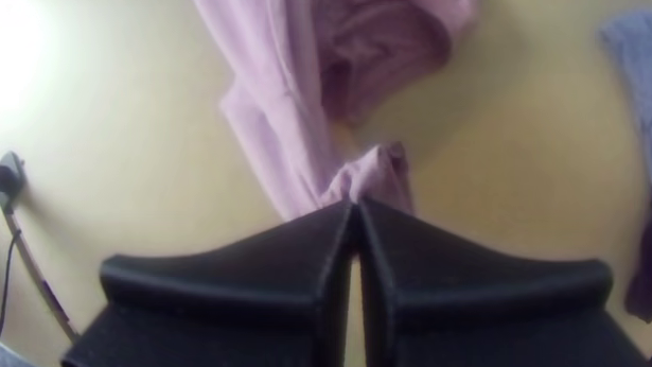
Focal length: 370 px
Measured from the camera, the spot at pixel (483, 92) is 27.2 centimetres away.
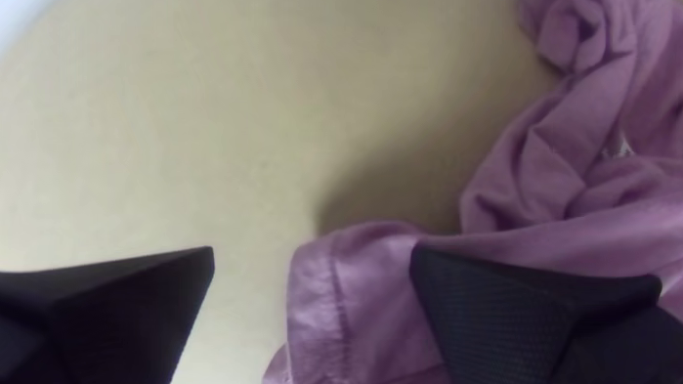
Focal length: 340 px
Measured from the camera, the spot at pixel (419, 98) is 16.0 centimetres away.
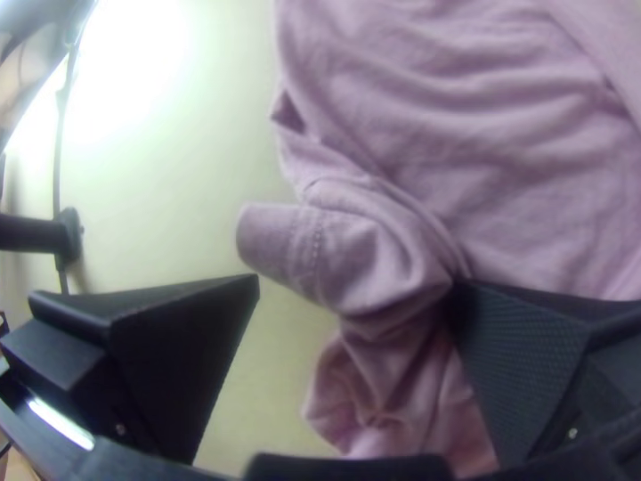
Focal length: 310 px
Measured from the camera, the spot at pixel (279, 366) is 14.3 centimetres away.
